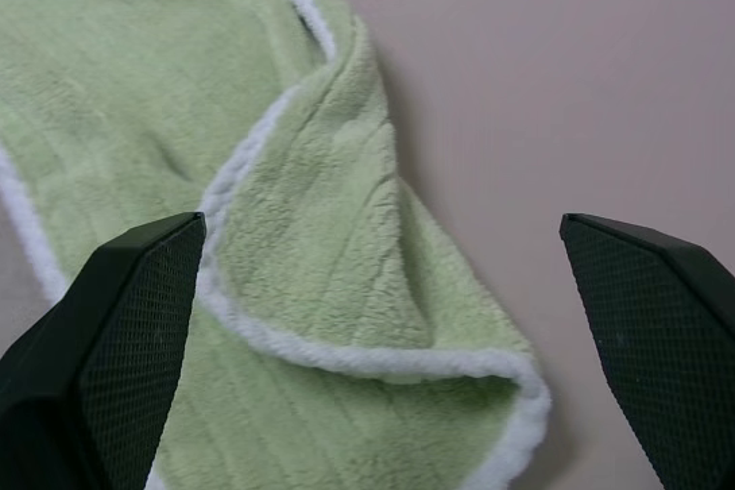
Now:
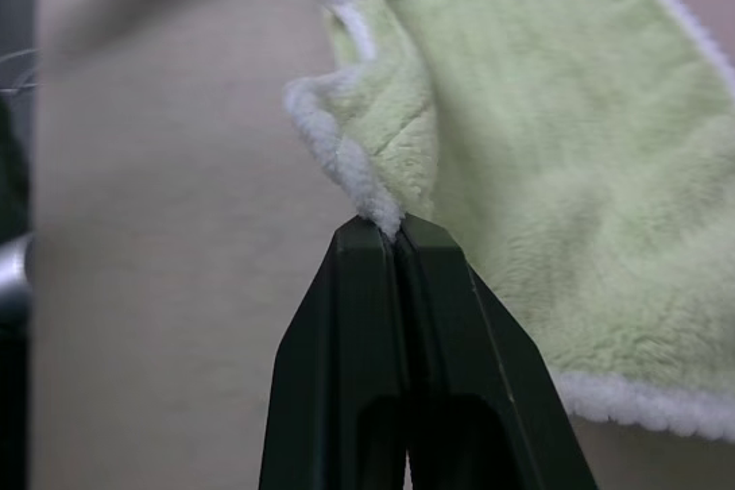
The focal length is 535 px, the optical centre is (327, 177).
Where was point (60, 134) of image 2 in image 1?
out of view
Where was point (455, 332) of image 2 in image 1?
on the gripper
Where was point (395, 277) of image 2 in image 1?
on the gripper
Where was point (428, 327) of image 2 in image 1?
on the gripper
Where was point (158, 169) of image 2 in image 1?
out of view
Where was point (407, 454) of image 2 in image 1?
on the gripper
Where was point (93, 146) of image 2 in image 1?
out of view
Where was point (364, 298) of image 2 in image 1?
on the gripper
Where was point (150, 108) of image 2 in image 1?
out of view
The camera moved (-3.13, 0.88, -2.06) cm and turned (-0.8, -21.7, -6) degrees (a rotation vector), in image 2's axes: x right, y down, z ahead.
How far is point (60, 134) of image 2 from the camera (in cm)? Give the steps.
In image 1: out of view, so can't triangulate
Estimated depth ~ 28.2 cm
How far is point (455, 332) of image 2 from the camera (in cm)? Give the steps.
In image 1: it moves with the camera, so can't triangulate
Estimated depth ~ 6.4 cm
